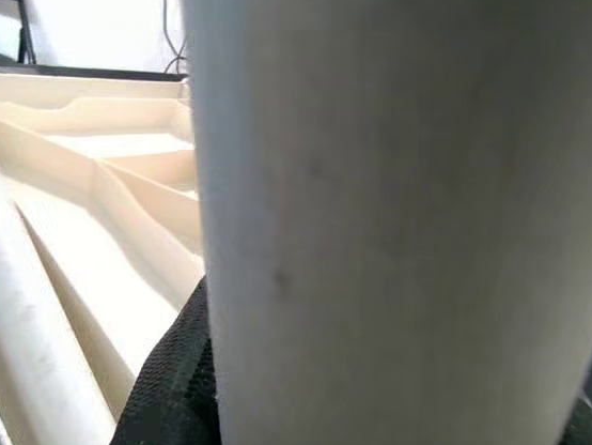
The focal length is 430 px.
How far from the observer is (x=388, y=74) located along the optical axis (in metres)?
0.046

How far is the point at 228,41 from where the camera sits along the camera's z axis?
0.164 feet

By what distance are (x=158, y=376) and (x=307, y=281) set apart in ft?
0.094

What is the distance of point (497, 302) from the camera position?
52mm

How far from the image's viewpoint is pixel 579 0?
4.3cm

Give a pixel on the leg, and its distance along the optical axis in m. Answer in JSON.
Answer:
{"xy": [404, 219], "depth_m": 0.050}

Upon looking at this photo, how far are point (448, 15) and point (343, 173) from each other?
2.0cm

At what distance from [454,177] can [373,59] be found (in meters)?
0.016

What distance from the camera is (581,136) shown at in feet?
0.156

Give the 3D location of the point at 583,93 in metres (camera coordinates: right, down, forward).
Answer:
(0.031, -0.014, 0.046)

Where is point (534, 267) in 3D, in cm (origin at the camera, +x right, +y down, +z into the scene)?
(2.8, 0.5, 5.1)

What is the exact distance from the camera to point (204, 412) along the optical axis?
6.1 cm

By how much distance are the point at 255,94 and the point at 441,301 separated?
33 mm

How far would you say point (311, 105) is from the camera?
0.158 feet

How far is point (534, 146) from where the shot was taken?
1.86 inches
